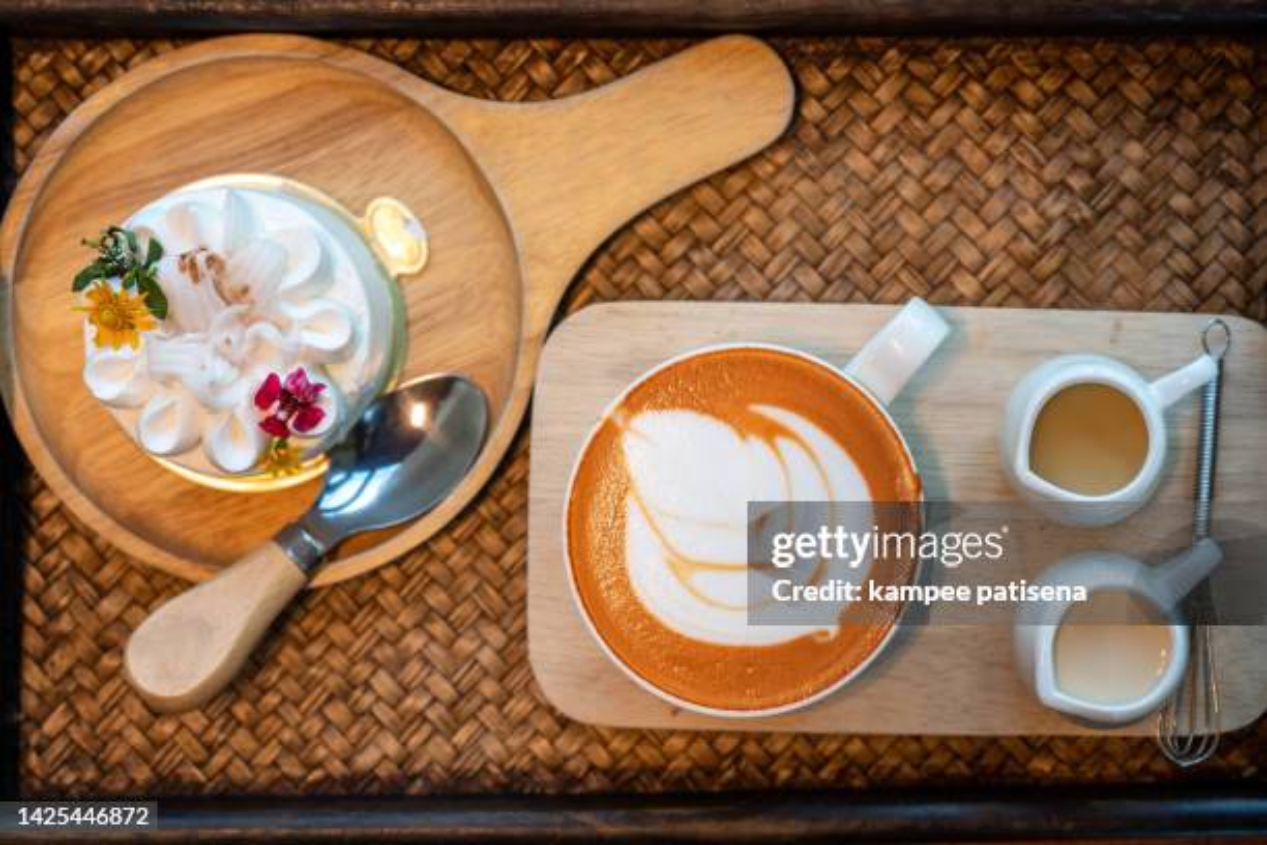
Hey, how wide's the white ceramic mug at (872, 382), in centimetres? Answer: 10.6 centimetres.
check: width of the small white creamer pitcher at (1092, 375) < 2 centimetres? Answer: No.
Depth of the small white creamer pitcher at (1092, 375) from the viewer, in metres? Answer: 0.490 metres.
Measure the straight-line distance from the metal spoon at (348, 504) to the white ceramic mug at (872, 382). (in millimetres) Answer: 169 millimetres.
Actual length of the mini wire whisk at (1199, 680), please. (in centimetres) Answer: 13.9 centimetres.
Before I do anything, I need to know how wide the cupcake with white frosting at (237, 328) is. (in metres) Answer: 0.092 metres.
